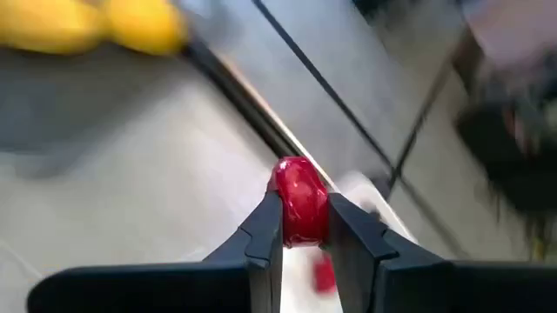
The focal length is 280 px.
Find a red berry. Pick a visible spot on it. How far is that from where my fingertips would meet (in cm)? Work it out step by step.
Where the fingertips would meet: pixel (311, 204), depth ≈ 10.9 cm
Red berry: pixel (302, 200), depth ≈ 9.9 cm
Ahead = object depth − fingertip depth = 9.9 − 10.9 = -1.0 cm
Right of the fingertips ≈ -0.4 cm
Down from the fingertips ≈ -0.3 cm
Distance = √(ahead² + right² + down²) = √((-1.0)² + (-0.4)² + (-0.3)²) = 1.1 cm
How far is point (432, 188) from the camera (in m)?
2.11
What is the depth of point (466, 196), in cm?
235.0
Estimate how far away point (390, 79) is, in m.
2.33
